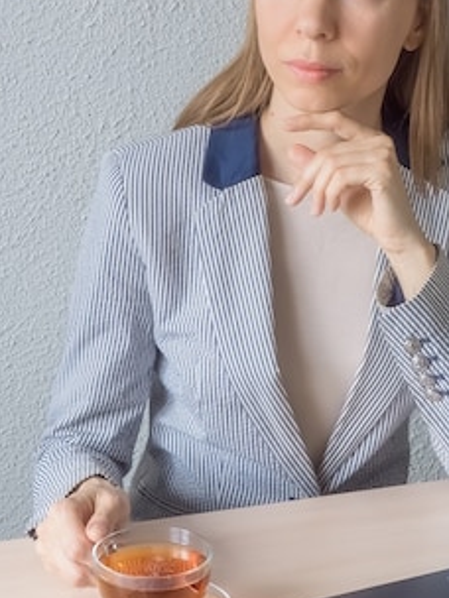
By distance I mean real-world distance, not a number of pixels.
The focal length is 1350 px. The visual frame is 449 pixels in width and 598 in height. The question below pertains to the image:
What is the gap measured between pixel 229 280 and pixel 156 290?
82 millimetres

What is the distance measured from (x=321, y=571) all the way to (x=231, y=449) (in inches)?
13.9

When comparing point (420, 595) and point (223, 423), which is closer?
point (420, 595)

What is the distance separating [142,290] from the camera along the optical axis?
59.8 inches

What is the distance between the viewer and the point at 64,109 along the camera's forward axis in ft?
6.41

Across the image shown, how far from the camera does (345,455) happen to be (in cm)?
151

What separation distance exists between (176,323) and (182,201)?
0.14 m

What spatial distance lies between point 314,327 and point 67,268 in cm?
60

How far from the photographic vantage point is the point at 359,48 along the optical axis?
1472 millimetres

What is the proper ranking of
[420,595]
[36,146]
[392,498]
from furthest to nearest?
1. [36,146]
2. [392,498]
3. [420,595]

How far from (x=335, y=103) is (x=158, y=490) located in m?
0.49

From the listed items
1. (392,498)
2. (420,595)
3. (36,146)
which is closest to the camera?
(420,595)

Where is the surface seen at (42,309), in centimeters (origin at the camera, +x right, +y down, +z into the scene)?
(-27, 2, 203)

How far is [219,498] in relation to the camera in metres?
1.54

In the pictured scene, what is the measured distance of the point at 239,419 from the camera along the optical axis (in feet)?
4.92

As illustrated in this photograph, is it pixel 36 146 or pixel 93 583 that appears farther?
pixel 36 146

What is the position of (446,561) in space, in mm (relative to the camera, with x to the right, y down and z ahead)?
(197, 234, 1207)

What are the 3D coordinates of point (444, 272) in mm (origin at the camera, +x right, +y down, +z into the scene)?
(223, -27, 1373)

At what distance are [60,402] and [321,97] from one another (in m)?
0.44

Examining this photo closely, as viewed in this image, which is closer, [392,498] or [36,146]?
[392,498]

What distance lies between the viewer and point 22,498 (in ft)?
6.94

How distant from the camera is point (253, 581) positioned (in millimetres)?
1166

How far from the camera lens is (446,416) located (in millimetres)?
1390
